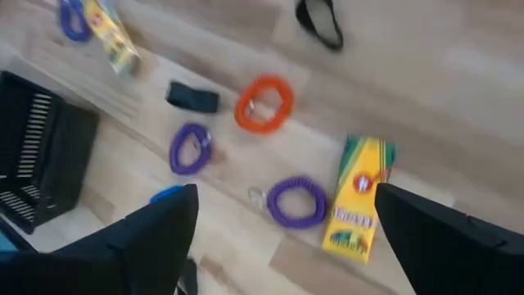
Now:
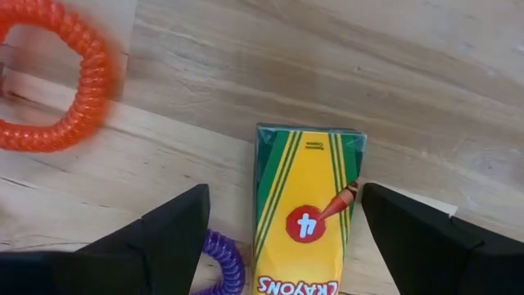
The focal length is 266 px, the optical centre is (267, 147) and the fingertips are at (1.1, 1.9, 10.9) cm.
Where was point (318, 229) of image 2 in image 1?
[368, 187]
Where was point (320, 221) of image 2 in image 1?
[369, 184]
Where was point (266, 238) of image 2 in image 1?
[342, 188]
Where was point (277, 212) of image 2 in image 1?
[349, 176]
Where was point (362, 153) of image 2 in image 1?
[395, 153]
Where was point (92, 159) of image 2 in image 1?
[271, 140]
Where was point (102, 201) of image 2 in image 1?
[269, 160]
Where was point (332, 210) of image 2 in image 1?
[376, 179]
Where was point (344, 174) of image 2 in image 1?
[385, 162]
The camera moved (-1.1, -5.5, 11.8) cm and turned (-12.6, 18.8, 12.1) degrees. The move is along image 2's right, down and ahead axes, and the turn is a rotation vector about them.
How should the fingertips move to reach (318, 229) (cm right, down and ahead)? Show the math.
Same point in image 1: (368, 187)
Lens distortion: small
With the camera's turn undone = (368, 187) rotated by (12.6, -18.8, -12.1) degrees = (276, 116)
Disparity in y = 116 - 229 = -113 px
Pixels from centre = 116 - 147 = -31 px
Depth = (focal length * move down - pixels from centre * move ahead) / disparity = (266 * (-5.5) - (-31) * 11.8) / (-113) = (-1463 - (-365.8)) / (-113) = -1097.2 / (-113) = 9.7 cm
Right of the camera = (x - centre x) * depth / focal length = (318 - 267) * 9.7 / 266 = 1.9 cm
Down from the camera = (y - centre y) * depth / focal length = (229 - 147) * 9.7 / 266 = 3.0 cm
Offset = (right, down, depth) - fingertips = (1.9, 3.0, 9.7) - (1.1, 1.9, 10.9) = (0.8, 1.1, -1.2) cm
Would the fingertips close on that exact spot? yes
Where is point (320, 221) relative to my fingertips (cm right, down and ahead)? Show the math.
Same point in image 1: (369, 184)
Lens distortion: small
With the camera's turn undone = (369, 184) rotated by (12.6, -18.8, -12.1) degrees = (276, 113)
Disparity in y = 113 - 221 = -108 px
Pixels from centre = 113 - 147 = -34 px
Depth = (focal length * move down - pixels from centre * move ahead) / disparity = (266 * (-5.5) - (-34) * 11.8) / (-108) = (-1463 - (-401.2)) / (-108) = -1061.8 / (-108) = 9.8 cm
Right of the camera = (x - centre x) * depth / focal length = (320 - 267) * 9.8 / 266 = 2.0 cm
Down from the camera = (y - centre y) * depth / focal length = (221 - 147) * 9.8 / 266 = 2.7 cm
Offset = (right, down, depth) - fingertips = (2.0, 2.7, 9.8) - (1.1, 1.9, 10.9) = (0.9, 0.8, -1.1) cm
Would the fingertips close on that exact spot? yes
